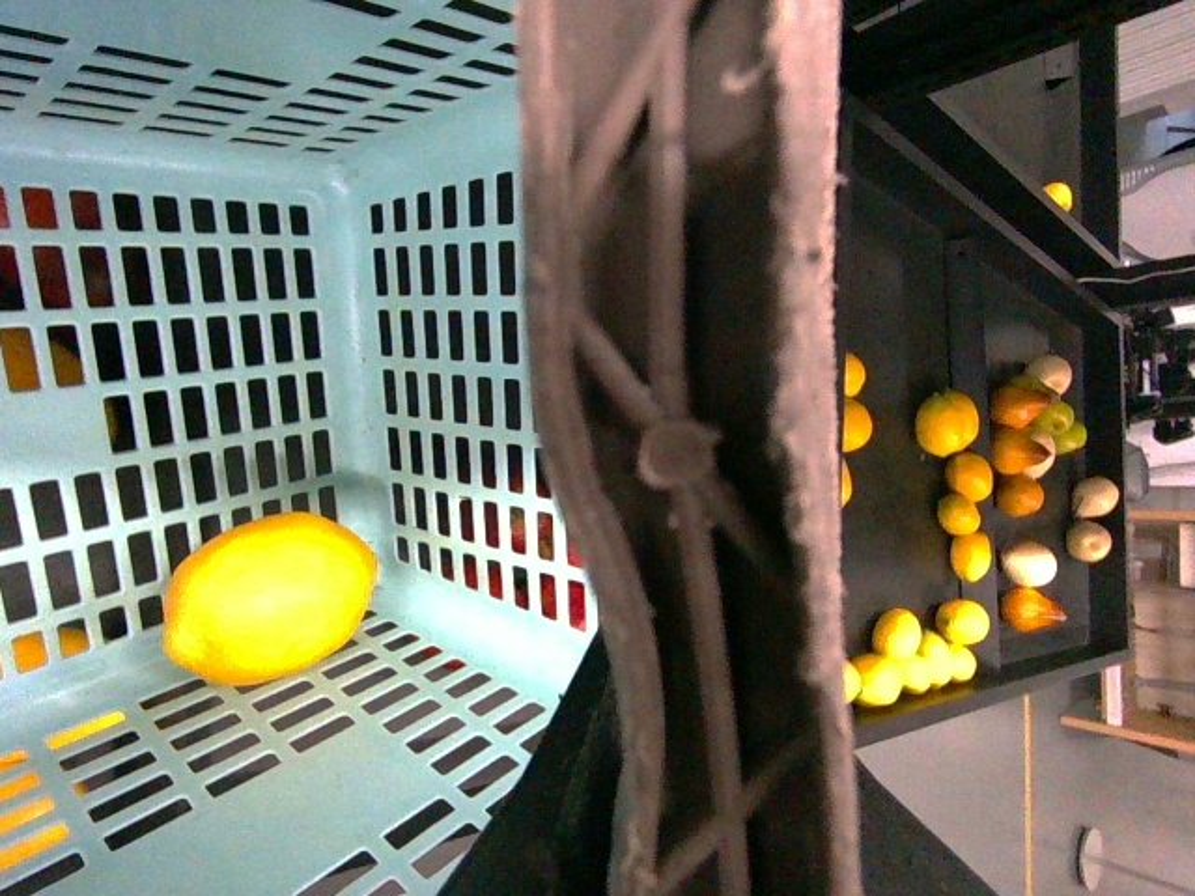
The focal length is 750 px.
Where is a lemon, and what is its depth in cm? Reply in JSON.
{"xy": [267, 598], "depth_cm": 27.8}
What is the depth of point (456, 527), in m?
0.33
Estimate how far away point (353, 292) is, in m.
0.33
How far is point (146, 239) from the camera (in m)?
0.27
